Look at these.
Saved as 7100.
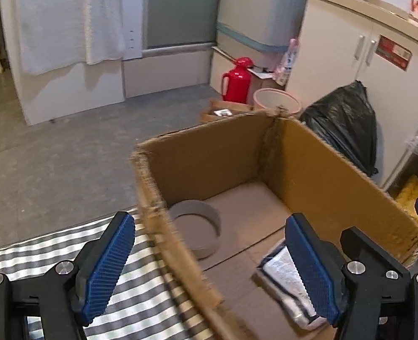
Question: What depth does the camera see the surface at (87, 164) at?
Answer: Approx. 41.5 inches

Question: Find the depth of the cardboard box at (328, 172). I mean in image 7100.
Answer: Approx. 12.5 inches

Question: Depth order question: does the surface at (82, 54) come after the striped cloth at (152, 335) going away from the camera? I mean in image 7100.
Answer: Yes

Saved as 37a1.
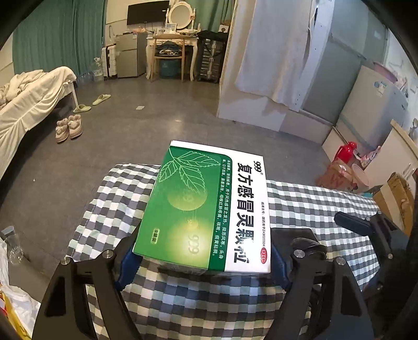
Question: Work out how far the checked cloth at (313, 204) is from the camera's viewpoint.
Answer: Approx. 7.6 inches

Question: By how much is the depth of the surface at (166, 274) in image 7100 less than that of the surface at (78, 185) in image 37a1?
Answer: 18.3 inches

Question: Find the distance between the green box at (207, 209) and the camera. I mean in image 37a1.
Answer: Approx. 3.5 inches

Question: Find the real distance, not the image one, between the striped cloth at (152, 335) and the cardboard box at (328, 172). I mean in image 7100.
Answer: Approx. 11.2 inches

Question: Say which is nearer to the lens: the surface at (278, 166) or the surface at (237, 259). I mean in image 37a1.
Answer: The surface at (237, 259)

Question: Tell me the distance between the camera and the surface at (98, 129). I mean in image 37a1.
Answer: Approx. 42.4 inches

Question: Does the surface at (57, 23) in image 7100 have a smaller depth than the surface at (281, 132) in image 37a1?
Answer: Yes

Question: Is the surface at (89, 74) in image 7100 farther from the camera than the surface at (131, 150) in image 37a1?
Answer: Yes

